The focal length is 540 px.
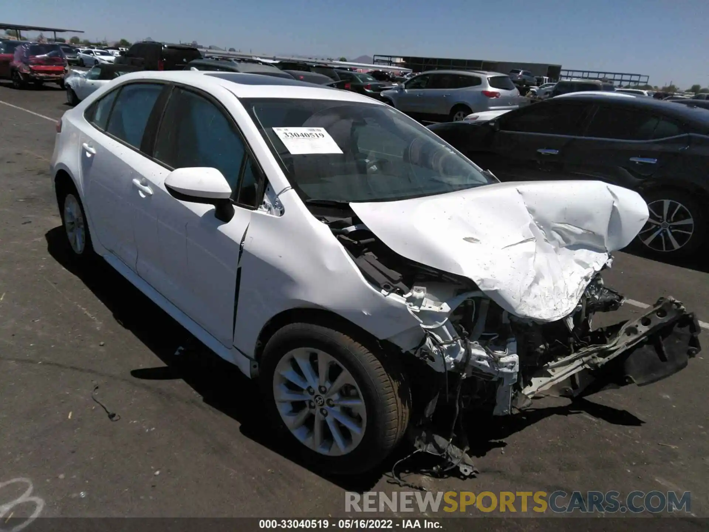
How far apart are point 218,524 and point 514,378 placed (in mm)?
1428

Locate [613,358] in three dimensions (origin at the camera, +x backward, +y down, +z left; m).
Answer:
(-2.87, 0.49, -1.39)

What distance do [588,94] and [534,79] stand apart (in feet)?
112

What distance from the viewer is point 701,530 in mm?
2480

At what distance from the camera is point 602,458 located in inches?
113

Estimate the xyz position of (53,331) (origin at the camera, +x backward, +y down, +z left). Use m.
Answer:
(-3.73, 0.45, 2.09)

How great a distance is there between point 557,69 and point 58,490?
2191 inches

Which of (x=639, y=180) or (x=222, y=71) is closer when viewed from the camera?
(x=222, y=71)

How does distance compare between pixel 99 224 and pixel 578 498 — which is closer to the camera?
pixel 578 498

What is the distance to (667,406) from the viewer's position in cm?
339

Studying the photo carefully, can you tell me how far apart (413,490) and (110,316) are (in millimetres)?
2612

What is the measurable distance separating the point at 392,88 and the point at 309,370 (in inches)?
724

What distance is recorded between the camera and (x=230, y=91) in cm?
313

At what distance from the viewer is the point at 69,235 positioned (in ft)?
15.4

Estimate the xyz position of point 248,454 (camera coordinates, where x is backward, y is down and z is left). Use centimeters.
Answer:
(-272, 95, 54)

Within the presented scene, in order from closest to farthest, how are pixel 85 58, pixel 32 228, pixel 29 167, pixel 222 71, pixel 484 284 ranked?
pixel 484 284 → pixel 222 71 → pixel 32 228 → pixel 29 167 → pixel 85 58

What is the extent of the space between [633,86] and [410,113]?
44.1m

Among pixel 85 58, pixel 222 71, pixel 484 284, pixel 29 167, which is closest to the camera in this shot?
pixel 484 284

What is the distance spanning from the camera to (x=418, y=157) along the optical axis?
3.51 metres

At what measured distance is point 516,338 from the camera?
255 cm

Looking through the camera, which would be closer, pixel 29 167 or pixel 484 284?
pixel 484 284

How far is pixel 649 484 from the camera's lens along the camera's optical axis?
273 cm

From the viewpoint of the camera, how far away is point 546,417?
318cm
